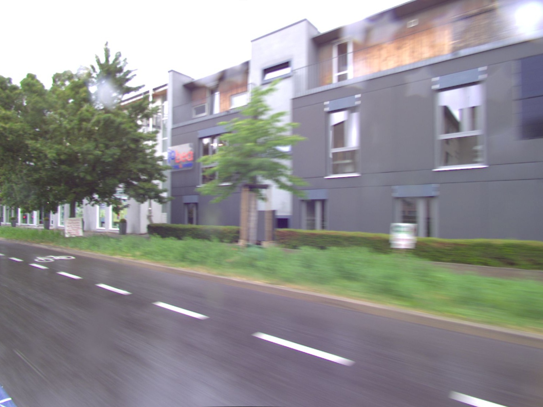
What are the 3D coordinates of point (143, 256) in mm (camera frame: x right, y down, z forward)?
(-3774, 1516, 9685)

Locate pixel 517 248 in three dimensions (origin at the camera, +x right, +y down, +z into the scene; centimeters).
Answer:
(634, 114, 930)

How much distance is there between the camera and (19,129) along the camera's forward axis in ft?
36.2

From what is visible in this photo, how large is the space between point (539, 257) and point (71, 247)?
1413cm

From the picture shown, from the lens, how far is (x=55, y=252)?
459 inches

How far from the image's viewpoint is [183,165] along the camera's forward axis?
19.0 metres

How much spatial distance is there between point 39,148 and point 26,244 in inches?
216

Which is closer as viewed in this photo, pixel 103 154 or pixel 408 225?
pixel 408 225

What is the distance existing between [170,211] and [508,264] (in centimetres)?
1578

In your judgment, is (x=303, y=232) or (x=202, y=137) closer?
(x=303, y=232)

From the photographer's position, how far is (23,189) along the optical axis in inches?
539

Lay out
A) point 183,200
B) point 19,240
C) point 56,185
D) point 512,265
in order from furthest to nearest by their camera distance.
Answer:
point 183,200
point 19,240
point 56,185
point 512,265

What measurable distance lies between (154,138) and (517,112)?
1193cm

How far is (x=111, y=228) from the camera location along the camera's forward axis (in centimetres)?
2331

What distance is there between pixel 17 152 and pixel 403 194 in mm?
15532

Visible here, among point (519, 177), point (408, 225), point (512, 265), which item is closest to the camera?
point (408, 225)

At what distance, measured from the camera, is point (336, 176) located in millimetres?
13689

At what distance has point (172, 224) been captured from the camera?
19.4m

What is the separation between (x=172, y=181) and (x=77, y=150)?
27.6 ft

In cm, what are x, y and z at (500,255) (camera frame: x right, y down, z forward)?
(606, 135, 954)

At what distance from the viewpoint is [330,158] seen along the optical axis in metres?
13.9

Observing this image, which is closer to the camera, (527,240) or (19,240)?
(527,240)

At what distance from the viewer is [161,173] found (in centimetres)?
1479
